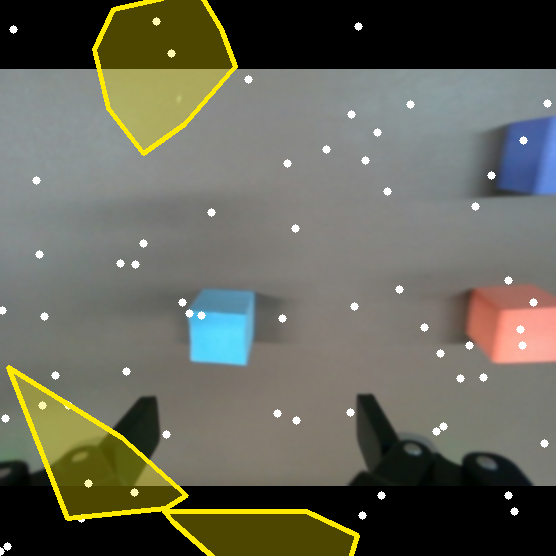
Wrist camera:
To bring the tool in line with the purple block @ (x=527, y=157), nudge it right.
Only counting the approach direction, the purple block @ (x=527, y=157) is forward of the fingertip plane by six inches.
